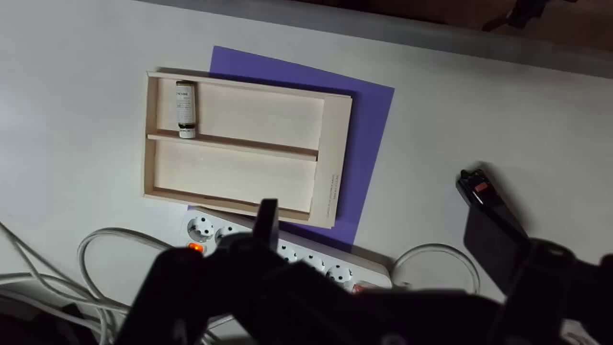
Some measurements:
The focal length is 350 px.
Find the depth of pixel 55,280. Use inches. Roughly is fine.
23
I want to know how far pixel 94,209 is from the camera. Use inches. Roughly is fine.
22
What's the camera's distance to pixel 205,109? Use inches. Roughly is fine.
20
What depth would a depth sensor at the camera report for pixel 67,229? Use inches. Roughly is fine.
22
